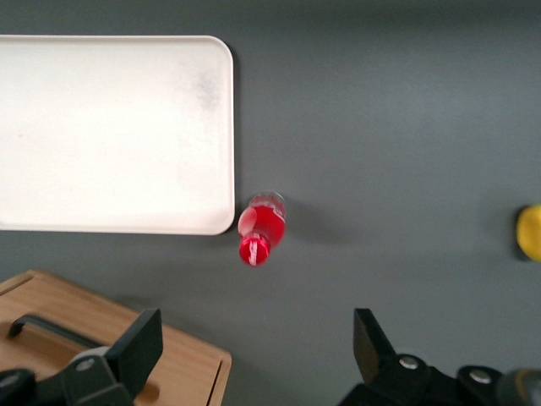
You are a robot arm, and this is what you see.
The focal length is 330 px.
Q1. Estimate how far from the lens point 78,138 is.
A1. 45.0 cm

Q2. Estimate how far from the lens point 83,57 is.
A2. 43.2 cm

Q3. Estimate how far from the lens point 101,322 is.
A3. 44.4 cm

